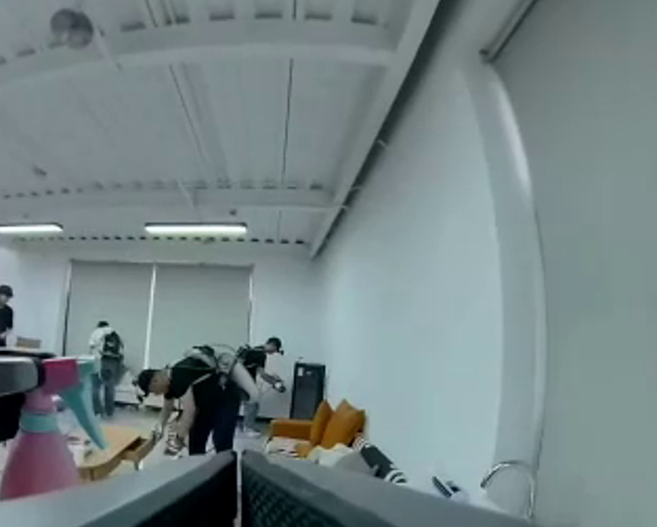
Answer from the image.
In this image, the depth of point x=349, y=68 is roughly 1.8 meters.
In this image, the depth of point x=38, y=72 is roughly 1.1 meters.
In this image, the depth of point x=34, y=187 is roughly 2.6 meters.
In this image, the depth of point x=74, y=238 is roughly 3.8 meters.
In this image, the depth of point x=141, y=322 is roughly 3.9 meters.
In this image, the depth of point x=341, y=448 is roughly 2.0 meters.
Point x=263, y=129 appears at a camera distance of 2.3 meters.
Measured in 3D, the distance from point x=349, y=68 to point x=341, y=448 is 2.4 meters.
